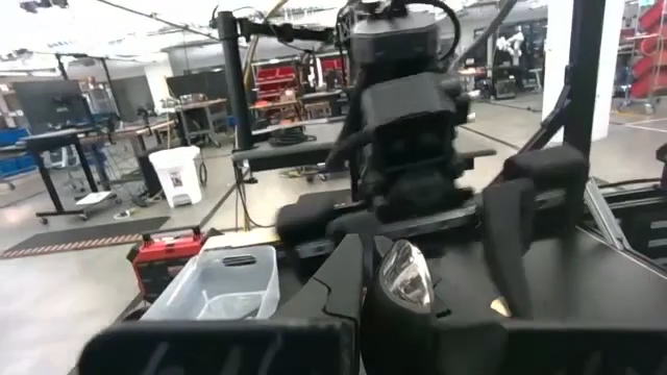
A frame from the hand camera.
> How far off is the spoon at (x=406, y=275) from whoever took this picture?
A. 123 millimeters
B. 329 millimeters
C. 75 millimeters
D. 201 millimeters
C
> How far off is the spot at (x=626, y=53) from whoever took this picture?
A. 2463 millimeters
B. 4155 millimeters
B
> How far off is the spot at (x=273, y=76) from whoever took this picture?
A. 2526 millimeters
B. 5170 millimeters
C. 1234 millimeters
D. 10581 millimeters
B
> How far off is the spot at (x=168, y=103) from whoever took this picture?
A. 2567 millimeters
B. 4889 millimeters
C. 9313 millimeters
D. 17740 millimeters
B
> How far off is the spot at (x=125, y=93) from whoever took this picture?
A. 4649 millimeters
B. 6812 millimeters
A
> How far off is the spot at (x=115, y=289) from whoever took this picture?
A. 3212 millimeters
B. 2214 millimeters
B
